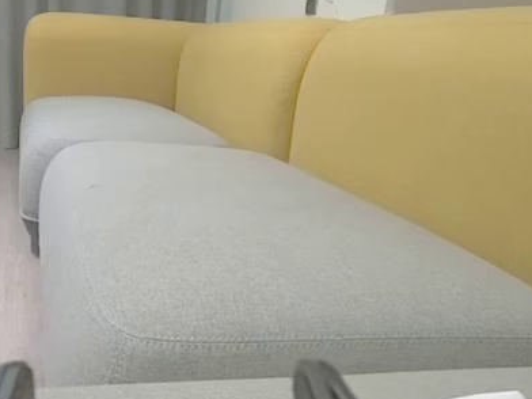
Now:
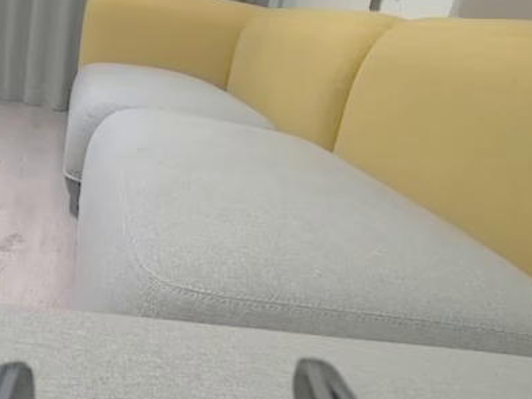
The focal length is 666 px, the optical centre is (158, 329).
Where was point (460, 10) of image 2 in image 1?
[395, 6]
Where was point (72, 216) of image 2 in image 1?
[35, 258]
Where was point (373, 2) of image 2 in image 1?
[309, 6]
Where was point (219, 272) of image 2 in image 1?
[187, 316]
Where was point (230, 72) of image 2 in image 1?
[176, 93]
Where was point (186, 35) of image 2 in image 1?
[128, 60]
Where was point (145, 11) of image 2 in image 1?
[84, 41]
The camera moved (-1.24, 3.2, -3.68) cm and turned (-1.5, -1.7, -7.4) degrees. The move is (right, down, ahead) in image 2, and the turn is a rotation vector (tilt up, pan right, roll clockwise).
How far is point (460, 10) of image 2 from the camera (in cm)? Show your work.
In image 1: (395, 6)
Lens distortion: too large to triangulate
Estimated depth ≈ 171.3 cm
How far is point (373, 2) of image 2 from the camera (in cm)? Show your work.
In image 1: (309, 6)
Lens distortion: small
Without the rotation = (309, 6) rotated by (1.5, 1.7, 7.4) degrees = (374, 5)
Disparity in y = 5 - 2 = 3 px, too small to triangulate
Estimated depth ≈ 218.8 cm
